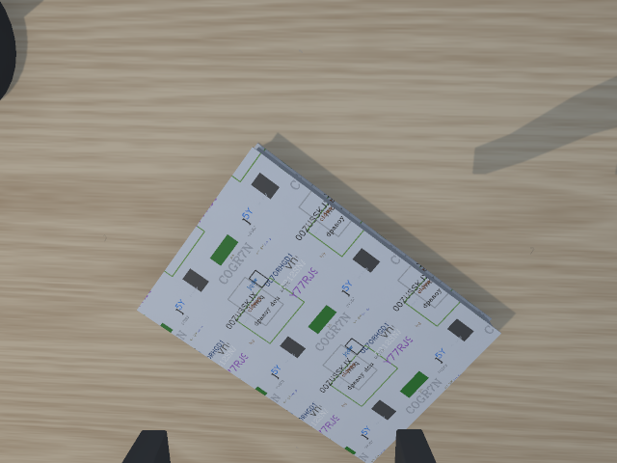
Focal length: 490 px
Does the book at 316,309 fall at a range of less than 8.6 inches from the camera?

no

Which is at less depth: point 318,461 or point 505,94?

point 505,94

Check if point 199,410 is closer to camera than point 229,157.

no

